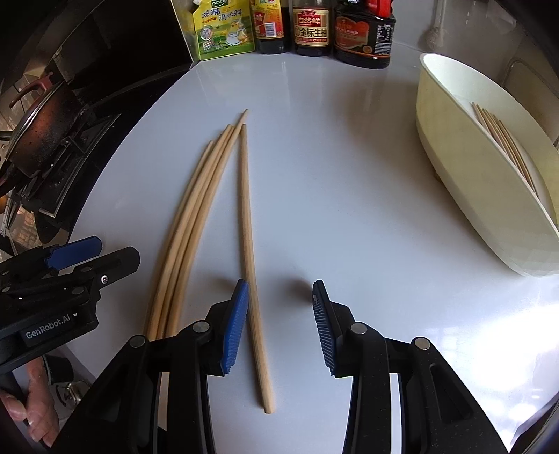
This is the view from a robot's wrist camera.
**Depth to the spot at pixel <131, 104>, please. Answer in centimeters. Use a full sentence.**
Seen from the camera, the spot at pixel <131, 104> lies at a depth of 29.0 centimeters.

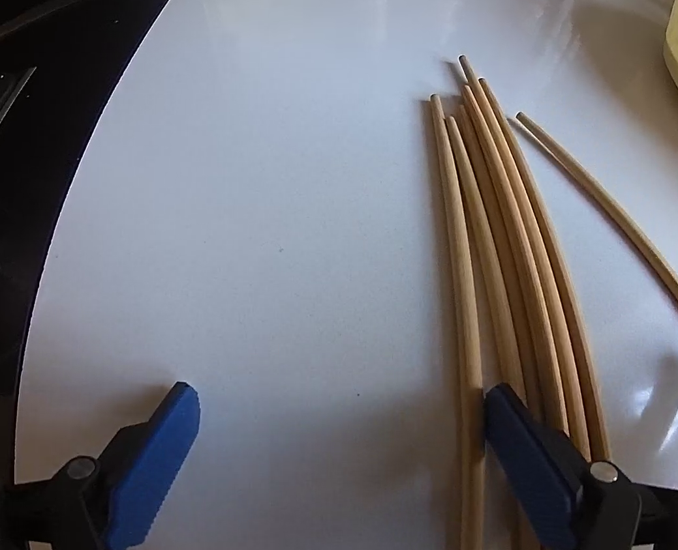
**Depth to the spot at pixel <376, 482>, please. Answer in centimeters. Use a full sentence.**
Seen from the camera, the spot at pixel <376, 482> lies at a depth of 10.8 centimeters.

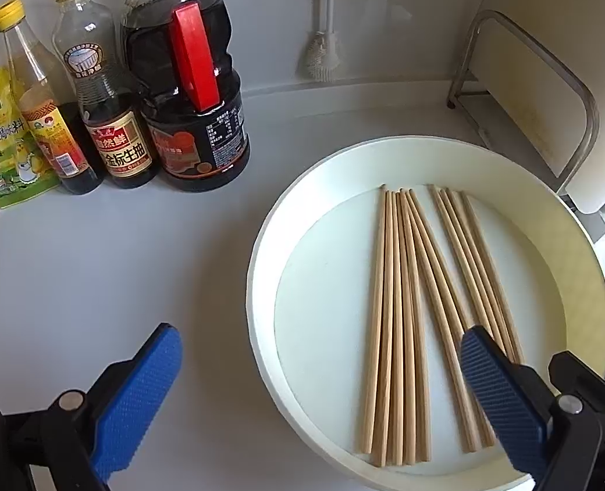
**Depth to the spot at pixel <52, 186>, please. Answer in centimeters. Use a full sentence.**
Seen from the camera, the spot at pixel <52, 186> lies at a depth of 38.2 centimeters.

